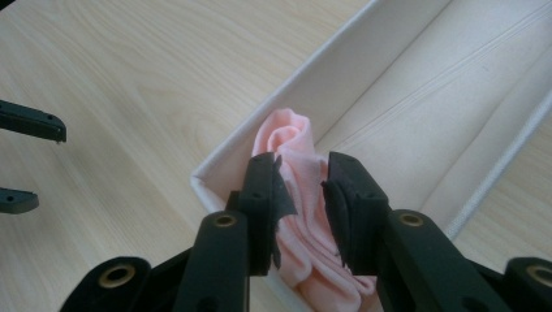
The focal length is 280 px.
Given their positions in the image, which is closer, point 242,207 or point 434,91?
point 242,207

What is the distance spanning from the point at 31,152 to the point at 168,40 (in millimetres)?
183

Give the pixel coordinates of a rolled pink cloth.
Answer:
(290, 138)

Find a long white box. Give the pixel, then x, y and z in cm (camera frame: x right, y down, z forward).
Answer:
(365,66), at (6.5, -6.5, 20.5)

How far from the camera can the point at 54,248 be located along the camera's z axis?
0.241 meters

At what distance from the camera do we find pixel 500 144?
20.2 centimetres

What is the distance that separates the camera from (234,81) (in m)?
0.281

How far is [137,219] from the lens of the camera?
0.785 ft

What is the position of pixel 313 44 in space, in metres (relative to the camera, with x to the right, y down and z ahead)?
(0.038, -0.111, 0.282)

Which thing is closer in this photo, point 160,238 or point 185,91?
point 160,238

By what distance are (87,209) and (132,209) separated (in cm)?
4.4

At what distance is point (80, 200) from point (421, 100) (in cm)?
30.9

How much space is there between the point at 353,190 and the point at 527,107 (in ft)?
0.705

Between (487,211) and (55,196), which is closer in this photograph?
(487,211)

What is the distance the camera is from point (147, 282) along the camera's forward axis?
2.24 inches

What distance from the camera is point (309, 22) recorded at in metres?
0.294

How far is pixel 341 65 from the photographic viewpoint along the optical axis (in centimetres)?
17.7

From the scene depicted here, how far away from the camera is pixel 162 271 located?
6.2cm

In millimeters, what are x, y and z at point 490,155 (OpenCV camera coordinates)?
(153, 0, 200)
